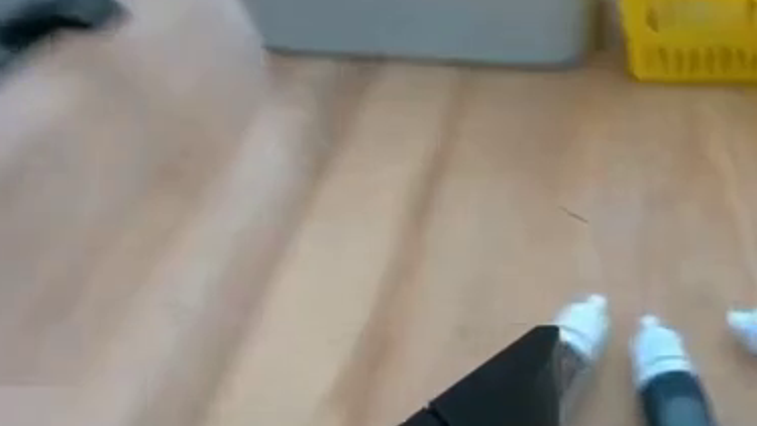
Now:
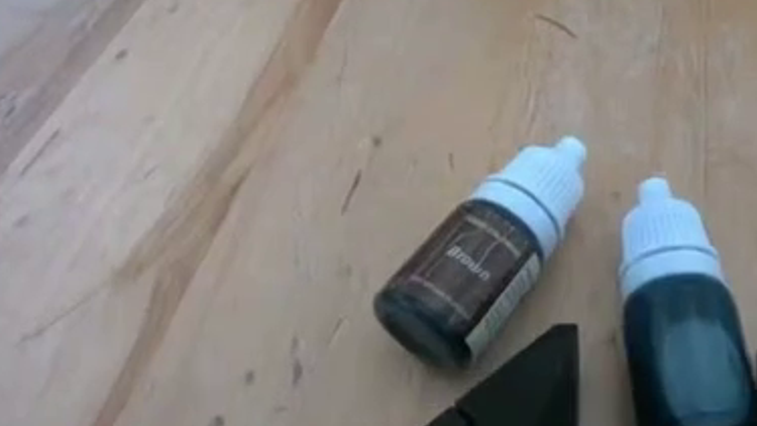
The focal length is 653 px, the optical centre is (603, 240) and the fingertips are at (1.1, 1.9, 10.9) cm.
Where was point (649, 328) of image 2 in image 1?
[655, 403]
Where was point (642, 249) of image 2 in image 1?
[644, 359]
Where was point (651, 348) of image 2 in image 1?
[657, 415]
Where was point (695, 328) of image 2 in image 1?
[681, 401]
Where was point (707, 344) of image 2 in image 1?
[689, 410]
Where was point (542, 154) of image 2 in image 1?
[580, 307]
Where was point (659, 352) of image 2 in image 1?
[662, 417]
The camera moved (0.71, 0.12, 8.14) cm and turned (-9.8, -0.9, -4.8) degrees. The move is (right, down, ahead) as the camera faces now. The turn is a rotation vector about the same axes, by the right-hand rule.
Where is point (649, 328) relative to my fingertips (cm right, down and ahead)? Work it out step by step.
Match in image 1: (655, 403)
Lens distortion: small
Corrected for the turn = (655, 403) rotated by (9.8, 0.9, 4.8) degrees = (655, 292)
Parallax in y = 292 − 328 = -36 px
Pixels from centre = 292 − 240 = 52 px
Depth = (focal length × move down − pixels from centre × move ahead) ÷ parallax = (653 × 0.12 − 52 × 8.14) ÷ (-36) = (78.36 − 423.28) ÷ (-36) = -344.92 ÷ (-36) = 9.6 cm
Right of the camera = (x − centre x) × depth ÷ focal length = (649 − 603) × 9.6 ÷ 653 = 0.7 cm
Down from the camera = (y − centre y) × depth ÷ focal length = (328 − 240) × 9.6 ÷ 653 = 1.3 cm
From the fingertips = (right, down, depth) − fingertips = (0.7, 1.3, 9.6) − (1.1, 1.9, 10.9) = (-0.4, -0.6, -1.3) cm
Between the fingers? yes
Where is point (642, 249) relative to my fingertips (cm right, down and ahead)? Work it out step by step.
Match in image 1: (644, 359)
Lens distortion: small
Corrected for the turn = (644, 359) rotated by (9.8, 0.9, 4.8) degrees = (648, 250)
Parallax in x = 648 − 642 = 6 px, too small to triangulate
Depth ≈ 10.9 cm
Right of the camera = (x − centre x) × depth ÷ focal length = (642 − 603) × 10.9 ÷ 653 = 0.7 cm
Down from the camera = (y − centre y) × depth ÷ focal length = (249 − 240) × 10.9 ÷ 653 = 0.2 cm
From the fingertips = (right, down, depth) − fingertips = (0.7, 0.2, 10.9) − (1.1, 1.9, 10.9) = (-0.4, -1.7, 0.0) cm
Between the fingers? maybe
